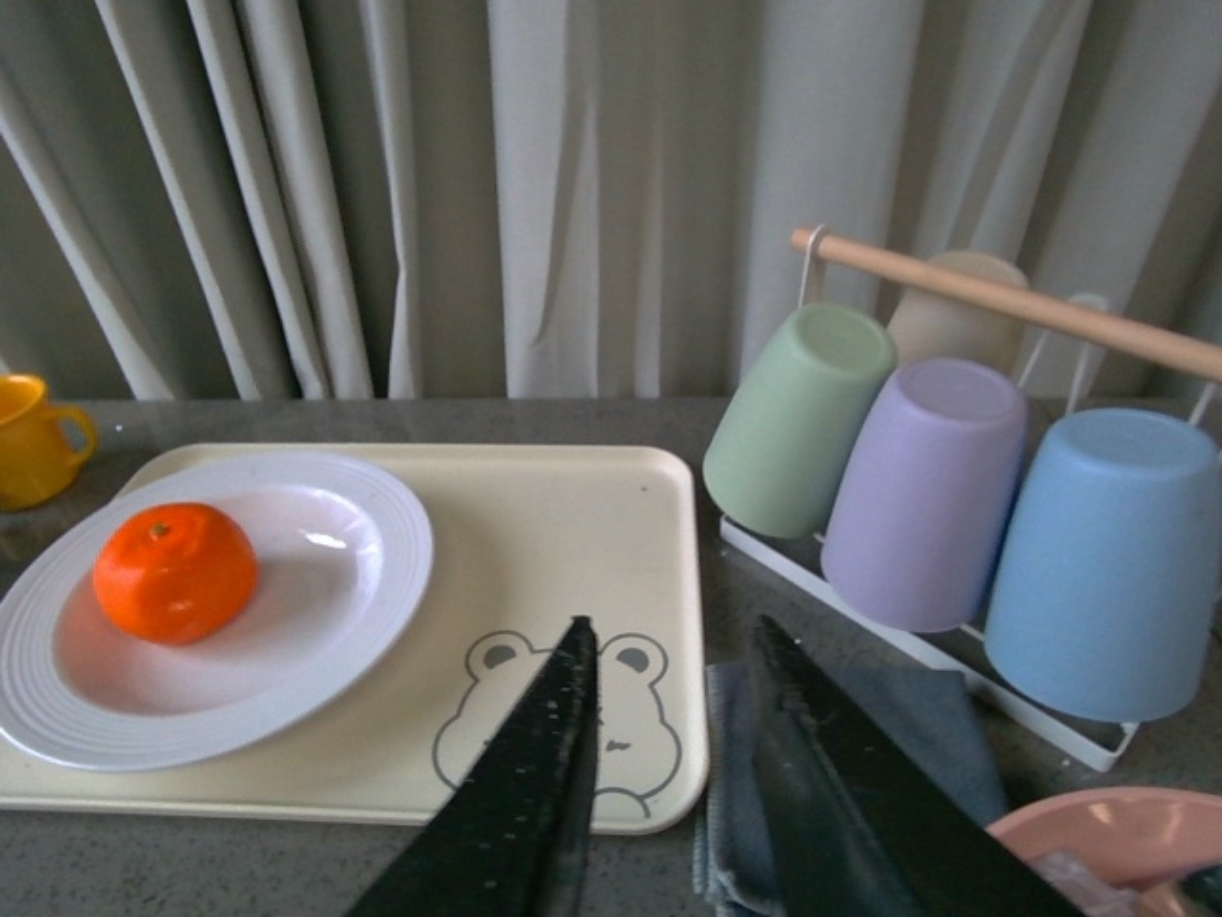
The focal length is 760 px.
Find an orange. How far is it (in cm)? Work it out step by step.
Position in the image: (176, 572)
Edges: (143, 510), (205, 635)
Size in the image = √((205 − 143)² + (635 − 510)²) = 140 px
Actual size ≈ 7.4 cm
Distance from the camera = focal length × actual size ÷ size in the image = 760 × 7.4 ÷ 140 = 40.2 cm
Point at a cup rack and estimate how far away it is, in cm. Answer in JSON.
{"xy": [1096, 744], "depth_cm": 34.6}
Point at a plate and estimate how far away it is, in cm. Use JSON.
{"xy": [1138, 835], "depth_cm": 23.2}
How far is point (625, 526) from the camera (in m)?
0.479
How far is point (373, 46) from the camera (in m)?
0.447
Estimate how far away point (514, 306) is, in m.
0.550
